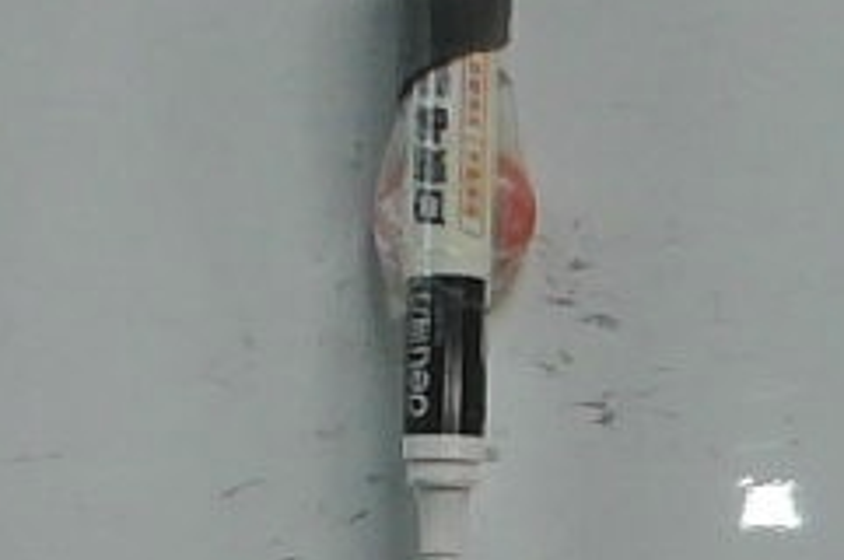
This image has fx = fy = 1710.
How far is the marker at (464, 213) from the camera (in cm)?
31.4
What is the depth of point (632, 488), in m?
0.318
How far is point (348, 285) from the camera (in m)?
0.325
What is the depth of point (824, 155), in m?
0.321
